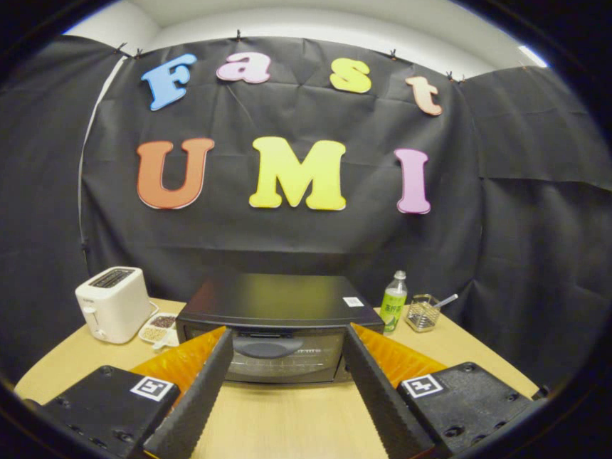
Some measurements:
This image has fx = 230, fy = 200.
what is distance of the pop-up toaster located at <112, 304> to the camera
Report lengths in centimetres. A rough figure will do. Approximately 34 cm.
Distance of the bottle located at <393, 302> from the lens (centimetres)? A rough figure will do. I'd say 52 cm.
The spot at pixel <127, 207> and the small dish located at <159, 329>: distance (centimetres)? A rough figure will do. About 55 cm.
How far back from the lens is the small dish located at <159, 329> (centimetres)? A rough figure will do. I'd estimate 44 cm.
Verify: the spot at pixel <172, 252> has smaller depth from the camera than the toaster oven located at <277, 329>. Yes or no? no
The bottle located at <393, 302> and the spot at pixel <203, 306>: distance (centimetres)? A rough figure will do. ~43 cm
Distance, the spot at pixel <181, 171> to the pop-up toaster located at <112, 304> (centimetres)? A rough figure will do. Straight line: 58 cm.
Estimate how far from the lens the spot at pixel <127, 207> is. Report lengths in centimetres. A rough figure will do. About 68 cm from the camera.
